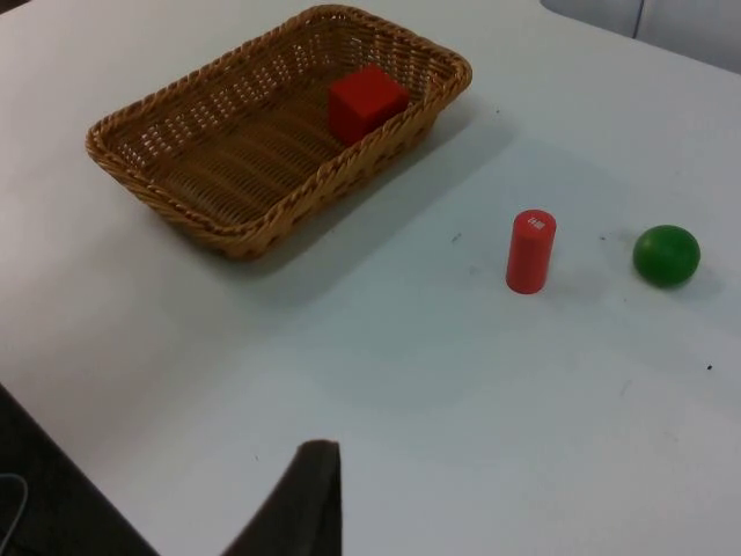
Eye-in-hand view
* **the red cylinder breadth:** 1.1 inches
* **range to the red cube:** 22.7 inches
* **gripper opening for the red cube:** 2.8 inches
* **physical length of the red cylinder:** 2.5 inches
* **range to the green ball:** 19.4 inches
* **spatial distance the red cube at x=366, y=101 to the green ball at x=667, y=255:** 10.3 inches
